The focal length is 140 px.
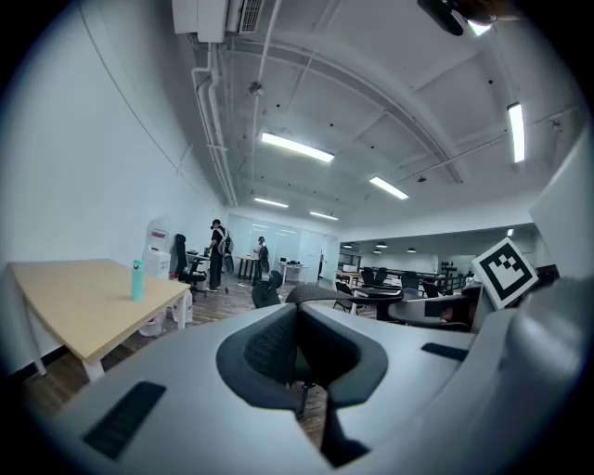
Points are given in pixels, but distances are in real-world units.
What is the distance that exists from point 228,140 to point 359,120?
3236mm

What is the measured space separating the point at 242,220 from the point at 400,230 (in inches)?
242.50

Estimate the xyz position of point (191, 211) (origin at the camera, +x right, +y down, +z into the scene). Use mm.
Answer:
(-2630, -591, 2962)

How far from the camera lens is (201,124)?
7.089ft

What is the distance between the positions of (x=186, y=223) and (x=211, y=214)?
5.786 feet

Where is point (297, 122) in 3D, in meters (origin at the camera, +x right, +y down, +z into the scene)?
(-0.022, -2.612, 2.734)

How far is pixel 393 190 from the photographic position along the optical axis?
3.938 meters

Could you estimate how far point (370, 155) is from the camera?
3370 millimetres

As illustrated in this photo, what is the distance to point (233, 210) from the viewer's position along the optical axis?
5.626 metres

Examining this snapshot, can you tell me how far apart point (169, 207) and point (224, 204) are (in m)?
3.703

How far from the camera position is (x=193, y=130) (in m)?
1.969

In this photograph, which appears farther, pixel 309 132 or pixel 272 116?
pixel 309 132

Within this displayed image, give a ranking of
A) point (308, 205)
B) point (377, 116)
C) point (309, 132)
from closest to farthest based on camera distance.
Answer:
point (377, 116) < point (309, 132) < point (308, 205)

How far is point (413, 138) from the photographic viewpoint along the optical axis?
2.422 metres

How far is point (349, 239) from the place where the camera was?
19.652ft

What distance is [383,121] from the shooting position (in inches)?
89.45

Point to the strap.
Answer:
[325, 295]

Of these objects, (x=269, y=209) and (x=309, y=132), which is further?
(x=269, y=209)
